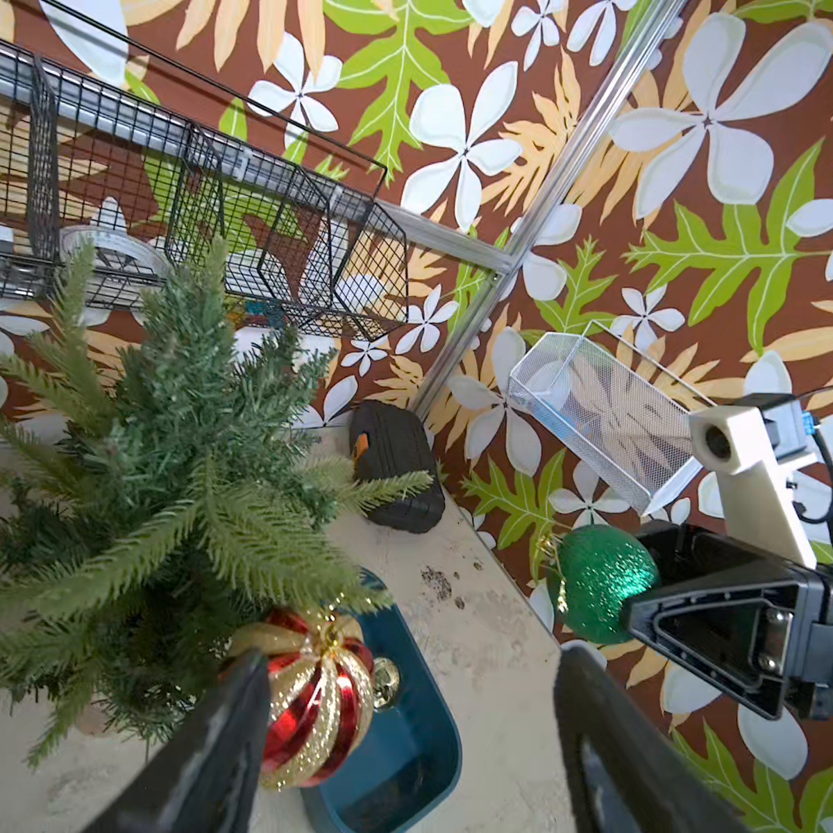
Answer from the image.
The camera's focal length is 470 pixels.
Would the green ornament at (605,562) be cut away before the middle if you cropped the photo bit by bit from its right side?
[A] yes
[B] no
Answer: A
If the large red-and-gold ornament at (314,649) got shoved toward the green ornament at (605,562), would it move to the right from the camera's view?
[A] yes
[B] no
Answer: A
